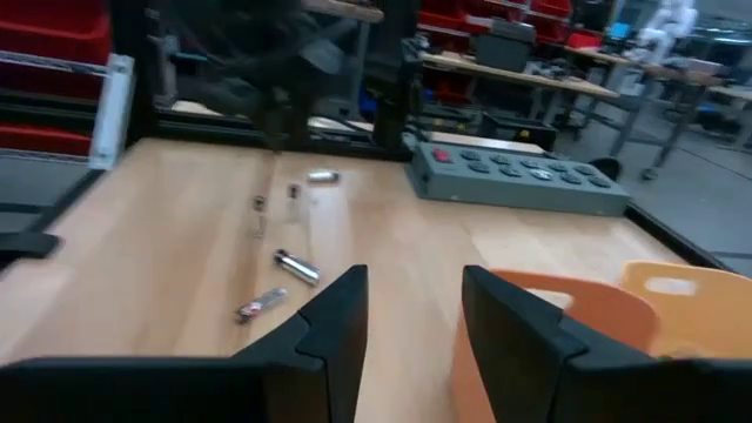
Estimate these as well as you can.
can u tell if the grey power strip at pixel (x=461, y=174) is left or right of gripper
right
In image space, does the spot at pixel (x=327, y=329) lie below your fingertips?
yes
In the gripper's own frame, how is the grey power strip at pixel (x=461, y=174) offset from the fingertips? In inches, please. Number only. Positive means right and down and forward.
3.9, 2.9, 15.7
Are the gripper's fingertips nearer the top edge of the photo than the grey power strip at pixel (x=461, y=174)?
no
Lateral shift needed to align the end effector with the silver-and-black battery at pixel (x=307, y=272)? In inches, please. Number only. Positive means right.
-2.9
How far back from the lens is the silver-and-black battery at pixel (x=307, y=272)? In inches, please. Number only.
13.3
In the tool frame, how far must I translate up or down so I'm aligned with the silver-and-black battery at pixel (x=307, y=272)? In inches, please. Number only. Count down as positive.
4.4
